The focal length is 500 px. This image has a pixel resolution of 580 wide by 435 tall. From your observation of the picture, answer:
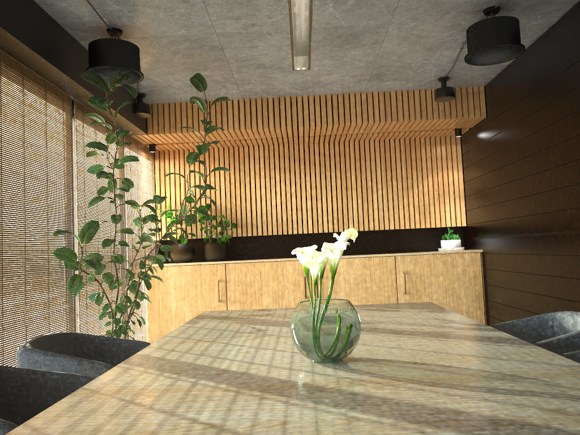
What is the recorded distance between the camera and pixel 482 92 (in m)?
6.82

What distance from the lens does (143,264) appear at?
210 inches

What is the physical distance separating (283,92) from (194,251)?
2.73m

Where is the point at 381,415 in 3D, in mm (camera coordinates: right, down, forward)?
(249, 539, 1369)

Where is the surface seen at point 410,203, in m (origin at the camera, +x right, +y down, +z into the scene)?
(1.89, -0.22, 7.88)

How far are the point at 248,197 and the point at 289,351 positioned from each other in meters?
5.78

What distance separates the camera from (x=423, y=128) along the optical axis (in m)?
7.27

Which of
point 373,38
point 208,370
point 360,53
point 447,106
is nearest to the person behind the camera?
point 208,370

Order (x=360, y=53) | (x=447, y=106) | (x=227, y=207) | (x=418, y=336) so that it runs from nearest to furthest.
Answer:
(x=418, y=336), (x=360, y=53), (x=447, y=106), (x=227, y=207)

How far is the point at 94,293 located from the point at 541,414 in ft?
15.7

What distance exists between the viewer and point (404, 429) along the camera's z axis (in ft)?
4.12

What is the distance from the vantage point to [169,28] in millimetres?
4660

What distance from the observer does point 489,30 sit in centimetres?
437

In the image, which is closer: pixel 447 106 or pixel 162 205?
pixel 447 106

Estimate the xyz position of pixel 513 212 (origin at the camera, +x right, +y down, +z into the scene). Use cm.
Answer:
(271, -7, 609)

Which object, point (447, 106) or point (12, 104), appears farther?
point (447, 106)

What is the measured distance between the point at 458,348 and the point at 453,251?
17.3ft

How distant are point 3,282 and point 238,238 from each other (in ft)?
14.7

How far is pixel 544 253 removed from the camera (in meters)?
5.35

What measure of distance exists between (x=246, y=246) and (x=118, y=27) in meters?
4.23

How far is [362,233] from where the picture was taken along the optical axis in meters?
8.08

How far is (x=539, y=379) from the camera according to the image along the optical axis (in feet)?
5.42

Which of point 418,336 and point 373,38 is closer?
point 418,336
